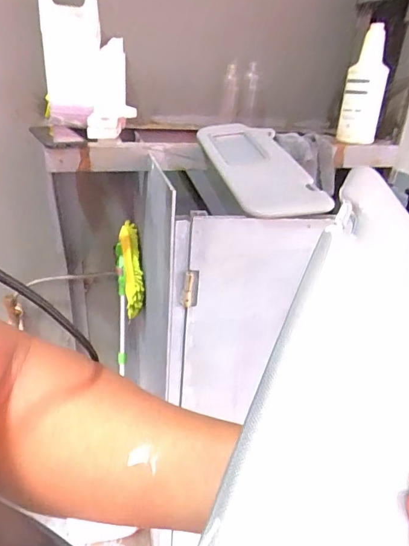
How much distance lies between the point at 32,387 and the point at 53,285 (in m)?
0.998

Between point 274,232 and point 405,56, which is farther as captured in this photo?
point 405,56

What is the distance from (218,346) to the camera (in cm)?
79.0

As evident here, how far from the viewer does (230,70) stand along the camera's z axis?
3.645 ft

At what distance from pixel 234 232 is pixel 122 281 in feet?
1.706

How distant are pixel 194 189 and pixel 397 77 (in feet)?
1.853

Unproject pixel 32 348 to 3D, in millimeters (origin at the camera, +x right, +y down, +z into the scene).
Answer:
(-129, 56, 308)

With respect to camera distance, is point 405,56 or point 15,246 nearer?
point 405,56

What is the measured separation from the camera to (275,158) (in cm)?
80.7

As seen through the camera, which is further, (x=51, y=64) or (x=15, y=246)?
(x=15, y=246)

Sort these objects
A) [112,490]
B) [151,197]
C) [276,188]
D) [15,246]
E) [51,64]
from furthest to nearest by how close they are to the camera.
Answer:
[15,246]
[51,64]
[151,197]
[276,188]
[112,490]

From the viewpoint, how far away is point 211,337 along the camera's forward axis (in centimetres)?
78.4

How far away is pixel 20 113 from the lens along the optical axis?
998mm

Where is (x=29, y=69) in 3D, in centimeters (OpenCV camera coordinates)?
(-40.3, -46.5, 98.9)

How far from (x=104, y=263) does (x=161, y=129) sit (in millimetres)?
478

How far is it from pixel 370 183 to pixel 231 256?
385mm

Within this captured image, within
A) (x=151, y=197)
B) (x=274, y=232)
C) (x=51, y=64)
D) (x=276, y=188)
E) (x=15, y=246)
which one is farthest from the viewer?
(x=15, y=246)

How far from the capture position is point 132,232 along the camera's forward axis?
112.6 cm

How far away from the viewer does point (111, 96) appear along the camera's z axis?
1.061 m

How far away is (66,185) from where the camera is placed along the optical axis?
1045mm

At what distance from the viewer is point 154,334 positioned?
1.134 meters

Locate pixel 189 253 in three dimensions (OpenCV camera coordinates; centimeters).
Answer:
(-2.6, -3.2, 70.4)

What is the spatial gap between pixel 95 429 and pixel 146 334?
87.6cm
